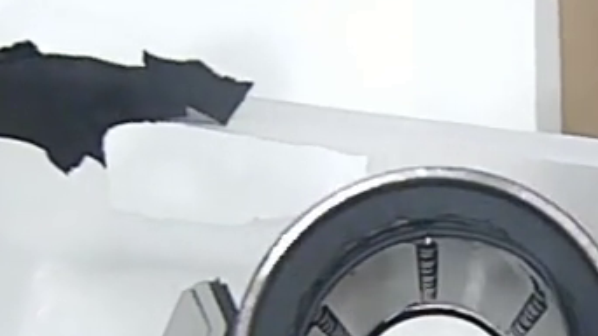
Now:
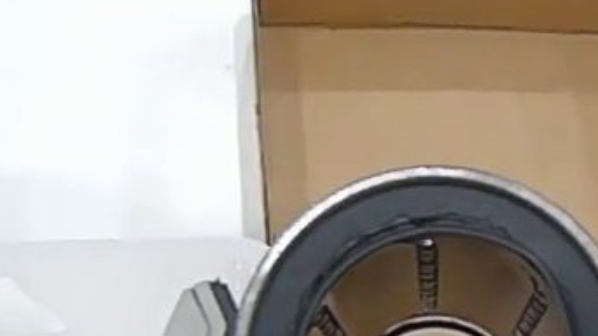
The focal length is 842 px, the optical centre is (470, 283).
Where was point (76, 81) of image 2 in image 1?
out of view
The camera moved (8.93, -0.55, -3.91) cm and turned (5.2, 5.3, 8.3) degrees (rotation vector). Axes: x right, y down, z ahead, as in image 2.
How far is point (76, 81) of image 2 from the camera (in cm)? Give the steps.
Match in image 1: out of view, so can't triangulate
Estimated depth ~ 38.4 cm
